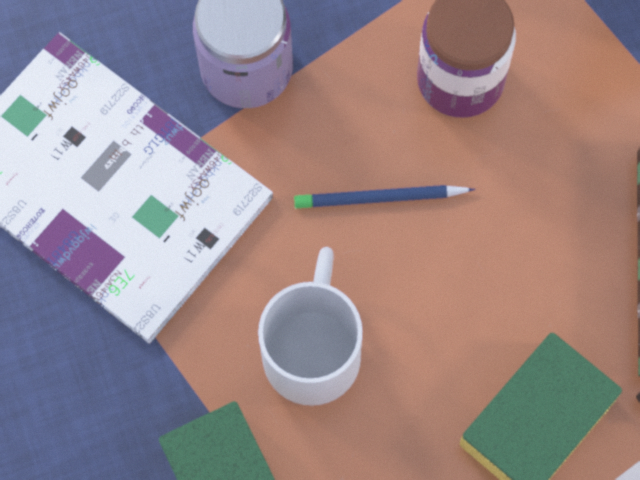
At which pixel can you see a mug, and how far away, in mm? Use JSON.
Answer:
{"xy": [311, 339], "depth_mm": 1275}

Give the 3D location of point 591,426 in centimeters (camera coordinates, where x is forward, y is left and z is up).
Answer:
(122.2, -19.7, -13.5)

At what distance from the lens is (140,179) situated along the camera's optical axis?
1305 millimetres

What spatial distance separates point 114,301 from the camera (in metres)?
1.28

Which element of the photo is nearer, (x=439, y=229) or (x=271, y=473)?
(x=271, y=473)

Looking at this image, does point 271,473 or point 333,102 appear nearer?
point 271,473

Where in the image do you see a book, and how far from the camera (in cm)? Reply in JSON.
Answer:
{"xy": [115, 188], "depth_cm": 130.3}

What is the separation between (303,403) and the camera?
1.26 metres

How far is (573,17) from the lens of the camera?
4.456ft

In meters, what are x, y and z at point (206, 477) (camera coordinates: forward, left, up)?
(1.209, 0.081, -0.170)

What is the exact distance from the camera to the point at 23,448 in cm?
125.6

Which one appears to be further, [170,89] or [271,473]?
[170,89]

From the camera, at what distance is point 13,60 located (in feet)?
4.43

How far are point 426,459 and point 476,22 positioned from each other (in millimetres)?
325

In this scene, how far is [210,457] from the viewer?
1213mm

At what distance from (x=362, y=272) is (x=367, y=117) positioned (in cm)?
12.8

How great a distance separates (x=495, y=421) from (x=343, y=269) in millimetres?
170

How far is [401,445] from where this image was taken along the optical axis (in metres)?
1.25

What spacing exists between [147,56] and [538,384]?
40.8cm
